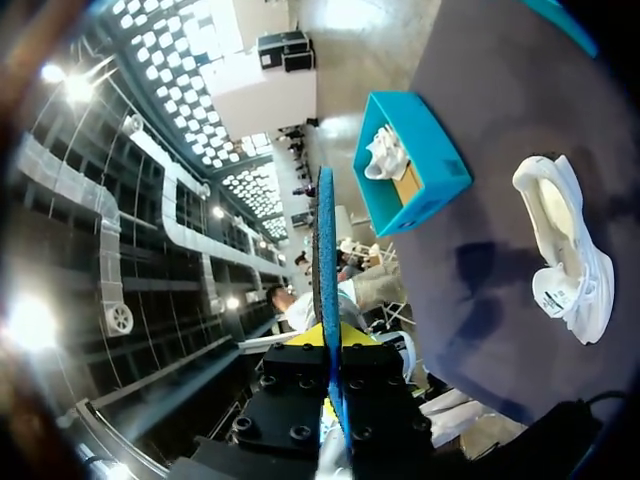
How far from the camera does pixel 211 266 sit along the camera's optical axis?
594.1cm

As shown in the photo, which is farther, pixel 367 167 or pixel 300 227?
pixel 300 227

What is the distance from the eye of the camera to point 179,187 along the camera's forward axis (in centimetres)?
499.2

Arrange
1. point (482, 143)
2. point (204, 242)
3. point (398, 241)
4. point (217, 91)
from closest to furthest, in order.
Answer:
point (482, 143)
point (398, 241)
point (217, 91)
point (204, 242)

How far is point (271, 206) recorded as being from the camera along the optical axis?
8033 millimetres

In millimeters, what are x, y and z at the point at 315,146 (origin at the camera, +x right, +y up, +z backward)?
(-621, 3303, -6437)

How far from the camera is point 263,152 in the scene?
683.2 centimetres

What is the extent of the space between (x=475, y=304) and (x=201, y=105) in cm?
691.4

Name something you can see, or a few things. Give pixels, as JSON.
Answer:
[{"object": "shoe", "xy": [567, 251]}, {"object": "thin blue strip", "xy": [327, 260]}]

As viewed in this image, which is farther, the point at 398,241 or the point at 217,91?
the point at 217,91

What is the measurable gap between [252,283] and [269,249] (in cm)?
151.8

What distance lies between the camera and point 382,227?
72.0 centimetres

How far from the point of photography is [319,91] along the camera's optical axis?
4379 millimetres

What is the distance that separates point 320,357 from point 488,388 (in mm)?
660

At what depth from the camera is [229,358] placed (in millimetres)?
5279

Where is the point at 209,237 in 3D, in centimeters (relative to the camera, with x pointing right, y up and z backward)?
(-421.3, 28.4, -623.4)

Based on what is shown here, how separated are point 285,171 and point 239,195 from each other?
2.08 m

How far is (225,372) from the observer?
4.93 meters
